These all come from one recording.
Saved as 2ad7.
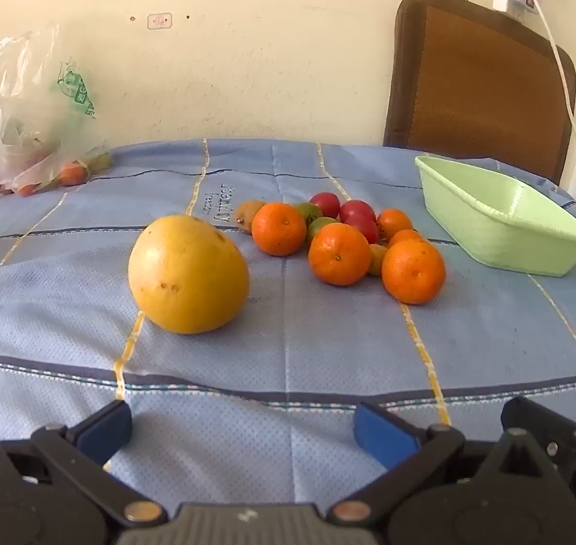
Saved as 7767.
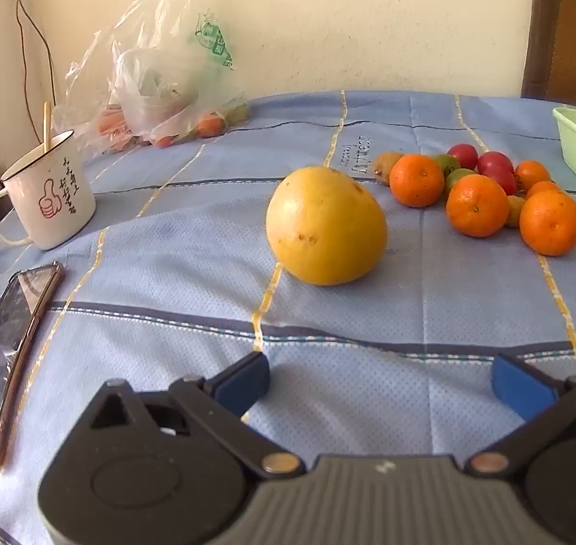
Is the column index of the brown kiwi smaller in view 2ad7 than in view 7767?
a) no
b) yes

b) yes

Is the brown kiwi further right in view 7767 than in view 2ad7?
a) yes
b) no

a) yes

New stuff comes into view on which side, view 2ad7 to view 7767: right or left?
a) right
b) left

b) left

